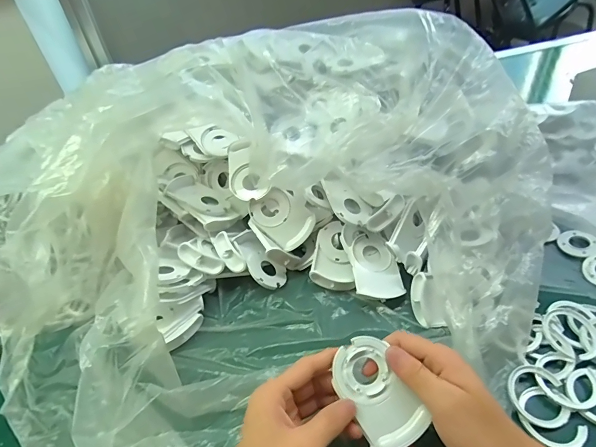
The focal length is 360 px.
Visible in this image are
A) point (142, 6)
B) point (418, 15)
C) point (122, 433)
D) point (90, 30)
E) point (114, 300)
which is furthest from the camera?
point (142, 6)

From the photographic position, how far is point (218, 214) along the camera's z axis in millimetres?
467

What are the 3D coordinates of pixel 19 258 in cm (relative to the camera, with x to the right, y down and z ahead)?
(-28.0, 3.6, 37.1)

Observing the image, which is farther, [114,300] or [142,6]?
[142,6]

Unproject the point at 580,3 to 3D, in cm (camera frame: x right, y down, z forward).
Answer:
(124.8, -96.9, 157.8)

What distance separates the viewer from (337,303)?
1.393 ft

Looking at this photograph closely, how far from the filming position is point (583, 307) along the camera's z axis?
379mm

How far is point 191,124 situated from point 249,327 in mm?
233

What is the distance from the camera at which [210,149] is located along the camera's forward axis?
48.5cm

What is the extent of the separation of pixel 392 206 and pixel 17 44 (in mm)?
1156

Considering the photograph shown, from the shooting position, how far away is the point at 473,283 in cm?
38.4

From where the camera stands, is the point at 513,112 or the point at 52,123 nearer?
the point at 513,112

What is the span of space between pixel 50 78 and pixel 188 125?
37.65 inches

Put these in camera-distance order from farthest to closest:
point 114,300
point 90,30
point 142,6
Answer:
point 142,6 > point 90,30 > point 114,300

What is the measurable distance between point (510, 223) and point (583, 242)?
0.120 metres

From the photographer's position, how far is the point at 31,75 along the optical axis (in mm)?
1052

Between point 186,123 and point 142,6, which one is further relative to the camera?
point 142,6

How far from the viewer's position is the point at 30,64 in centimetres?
104.2

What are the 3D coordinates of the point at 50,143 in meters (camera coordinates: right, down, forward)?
(-0.279, -0.091, 0.416)

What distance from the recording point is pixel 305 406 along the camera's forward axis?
30.6 cm

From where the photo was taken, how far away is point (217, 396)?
33.8 cm

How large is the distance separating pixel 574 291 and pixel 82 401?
0.507 m

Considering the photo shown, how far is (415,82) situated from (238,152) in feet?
0.756
